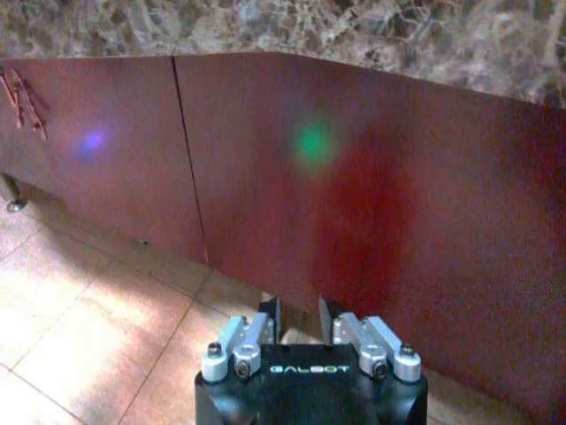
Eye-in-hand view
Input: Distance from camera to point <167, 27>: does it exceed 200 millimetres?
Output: yep
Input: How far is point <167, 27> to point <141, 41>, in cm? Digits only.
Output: 3.0
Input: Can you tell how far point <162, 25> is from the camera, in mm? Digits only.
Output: 272
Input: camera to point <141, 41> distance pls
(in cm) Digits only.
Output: 28.0
